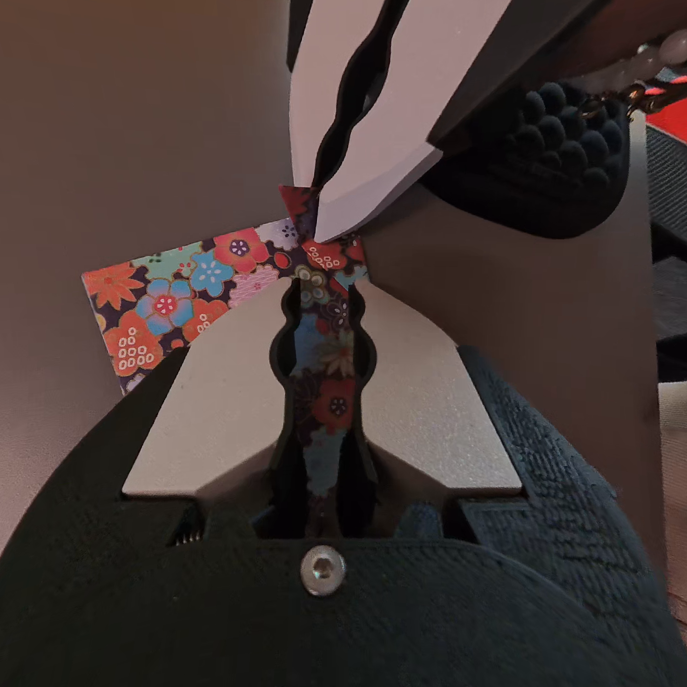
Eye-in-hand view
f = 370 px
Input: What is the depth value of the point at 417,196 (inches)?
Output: 6.8 in.
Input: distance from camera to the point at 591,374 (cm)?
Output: 18.1 cm.
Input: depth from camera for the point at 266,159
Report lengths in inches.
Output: 6.0 in.
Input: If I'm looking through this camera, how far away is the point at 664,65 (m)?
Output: 0.142 m.
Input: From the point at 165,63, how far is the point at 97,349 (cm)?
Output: 12.3 cm.
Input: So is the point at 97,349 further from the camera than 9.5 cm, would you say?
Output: Yes.
